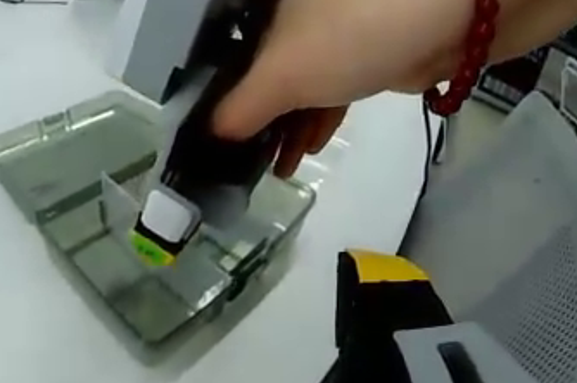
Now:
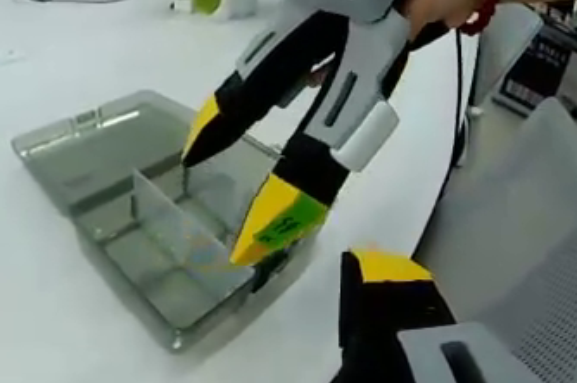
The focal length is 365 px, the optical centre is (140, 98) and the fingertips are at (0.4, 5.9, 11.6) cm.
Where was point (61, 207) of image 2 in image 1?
[28, 214]
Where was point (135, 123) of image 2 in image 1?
[106, 124]
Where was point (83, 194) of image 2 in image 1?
[51, 200]
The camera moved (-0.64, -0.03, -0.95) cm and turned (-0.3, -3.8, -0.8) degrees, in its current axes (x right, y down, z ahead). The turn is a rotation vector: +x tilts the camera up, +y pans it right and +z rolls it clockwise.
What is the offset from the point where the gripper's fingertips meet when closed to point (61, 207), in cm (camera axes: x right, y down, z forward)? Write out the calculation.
Match in image 1: (28, 214)
Lens distortion: small
Without the rotation = (28, 214) rotated by (0.3, 3.8, 0.8) degrees = (53, 208)
Disparity in x = 53 - 61 = -8 px, too small to triangulate
Estimated depth ≈ 24.5 cm
Right of the camera ≈ -5.6 cm
Down from the camera ≈ 7.7 cm
From the fingertips = (right, down, depth) - fingertips = (-5.6, 7.7, 24.5) - (0.4, 5.9, 11.6) = (-6.0, 1.8, 12.9) cm
Would closing now pinch that exact spot? no
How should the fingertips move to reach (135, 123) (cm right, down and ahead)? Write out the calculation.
Match in image 1: (106, 124)
Lens distortion: small
Without the rotation = (106, 124) rotated by (0.3, 3.8, 0.8) degrees = (130, 122)
Disparity in x = 130 - 135 = -5 px, too small to triangulate
Estimated depth ≈ 35.6 cm
Right of the camera = (x - centre x) × depth / focal length = (135 - 140) × 35.6 / 365 = -0.5 cm
Down from the camera = (y - centre y) × depth / focal length = (123 - 98) × 35.6 / 365 = 2.4 cm
From the fingertips = (right, down, depth) - fingertips = (-0.5, 2.4, 35.6) - (0.4, 5.9, 11.6) = (-0.9, -3.5, 24.0) cm
Would closing now pinch that exact spot? no
